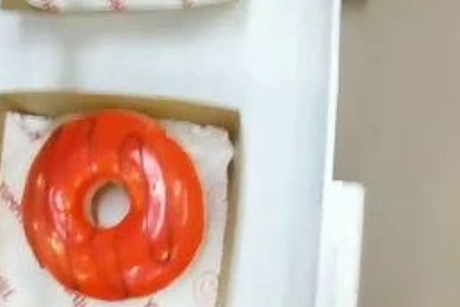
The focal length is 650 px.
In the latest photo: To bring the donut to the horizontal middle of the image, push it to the right.
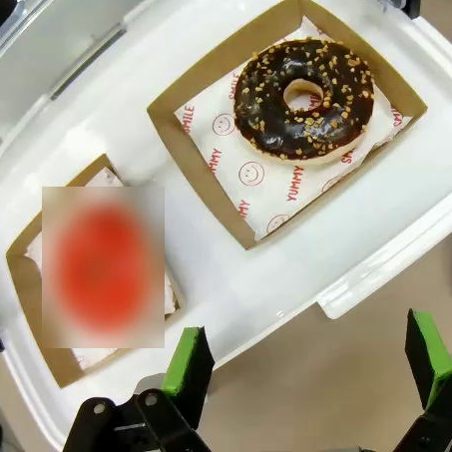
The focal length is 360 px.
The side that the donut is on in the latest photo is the right.
